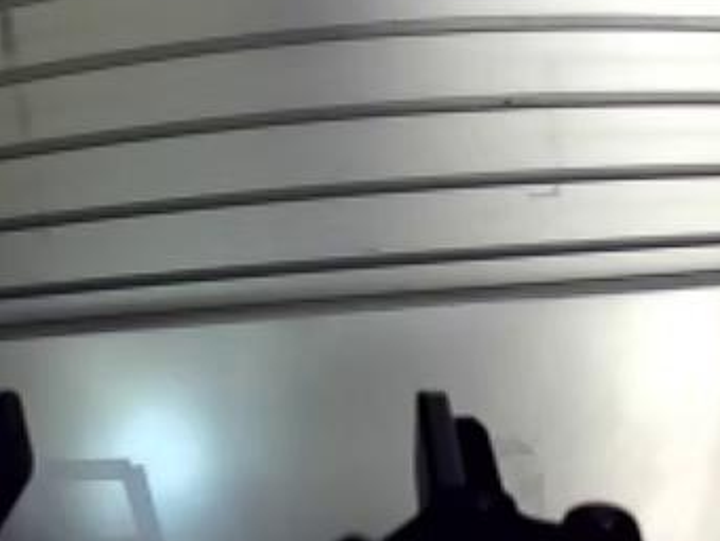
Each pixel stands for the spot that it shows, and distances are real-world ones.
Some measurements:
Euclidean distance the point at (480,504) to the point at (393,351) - 43 cm
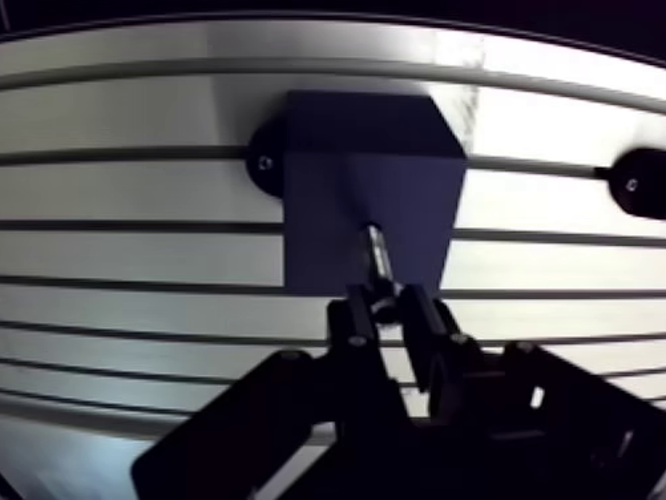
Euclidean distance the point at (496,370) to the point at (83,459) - 50 cm
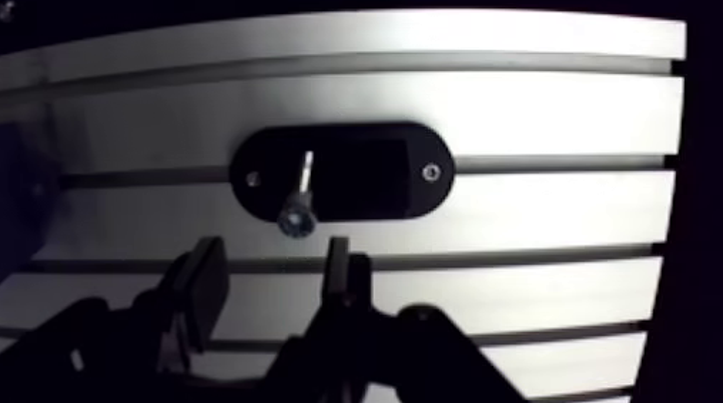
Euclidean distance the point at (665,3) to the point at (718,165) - 46 cm
